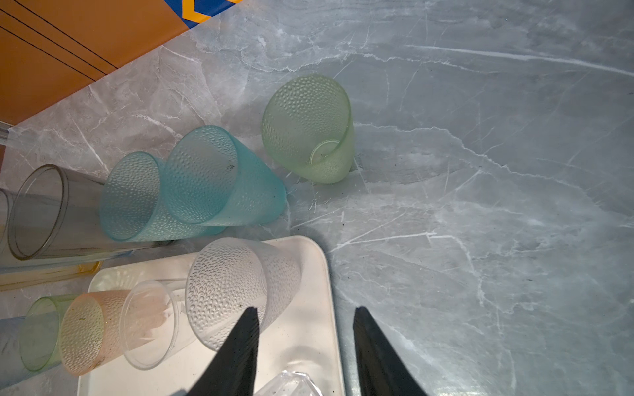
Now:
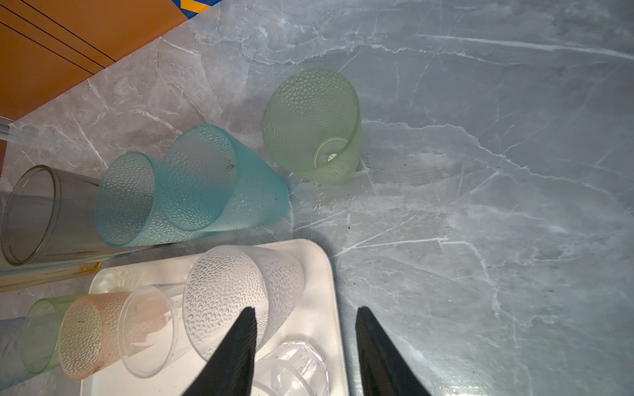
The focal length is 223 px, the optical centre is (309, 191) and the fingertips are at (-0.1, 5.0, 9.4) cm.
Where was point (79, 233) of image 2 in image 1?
[84, 229]
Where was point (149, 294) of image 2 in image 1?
[150, 289]
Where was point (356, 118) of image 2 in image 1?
[348, 121]
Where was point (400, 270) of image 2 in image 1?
[392, 264]
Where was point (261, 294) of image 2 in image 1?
[259, 289]
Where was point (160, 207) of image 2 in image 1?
[164, 203]
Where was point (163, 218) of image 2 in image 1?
[167, 214]
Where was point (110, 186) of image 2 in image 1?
[115, 185]
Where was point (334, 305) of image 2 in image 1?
[330, 298]
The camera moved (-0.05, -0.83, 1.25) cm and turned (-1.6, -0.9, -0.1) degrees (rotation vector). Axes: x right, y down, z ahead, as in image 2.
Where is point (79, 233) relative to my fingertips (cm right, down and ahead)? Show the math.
In image 1: (84, 229)
Lens distortion: small
Without the rotation = (84, 229) rotated by (1.6, 0.9, 0.1) degrees = (92, 222)
Shift in x = 92 - 79 = 13 px
Pixels from centre = 92 - 309 = -217 px
Depth = (focal length × move right - pixels from centre × move ahead) / shift = (223 × (-0.05) - (-217) × 1.25) / 13 = (-11.15 - (-271.25)) / 13 = 260.1 / 13 = 20.0 cm
Right of the camera ≈ -20.7 cm
Down from the camera ≈ 3.6 cm
From the fingertips = (right, down, depth) - fingertips = (-20.7, 3.6, 20.0) - (-0.1, 5.0, 9.4) = (-20.6, -1.4, 10.6) cm
Between the fingers? no
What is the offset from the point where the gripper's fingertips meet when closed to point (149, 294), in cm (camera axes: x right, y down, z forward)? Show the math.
In image 1: (150, 289)
Lens distortion: small
Without the rotation = (150, 289) rotated by (1.6, 0.9, 0.1) degrees = (157, 280)
Shift in y = 280 - 294 = -14 px
Pixels from centre = 280 - 191 = 89 px
Depth = (focal length × move down - pixels from centre × move ahead) / shift = (223 × (-0.83) - 89 × 1.25) / (-14) = (-185.09 - 111.25) / (-14) = -296.34 / (-14) = 21.2 cm
Right of the camera ≈ -15.3 cm
Down from the camera ≈ 9.2 cm
From the fingertips = (right, down, depth) - fingertips = (-15.3, 9.2, 21.2) - (-0.1, 5.0, 9.4) = (-15.2, 4.2, 11.8) cm
Between the fingers? no
